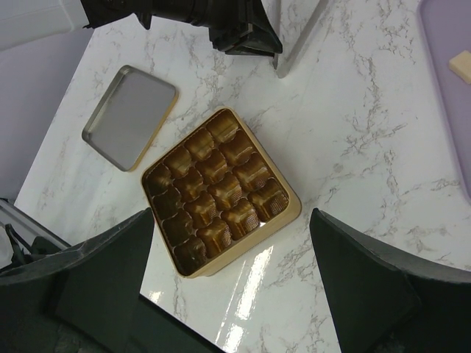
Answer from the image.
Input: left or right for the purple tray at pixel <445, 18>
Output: Right
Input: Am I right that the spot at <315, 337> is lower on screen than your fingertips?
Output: Yes
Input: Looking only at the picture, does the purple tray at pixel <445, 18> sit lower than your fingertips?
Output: No
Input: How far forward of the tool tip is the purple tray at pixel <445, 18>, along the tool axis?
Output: Approx. 31.0 cm
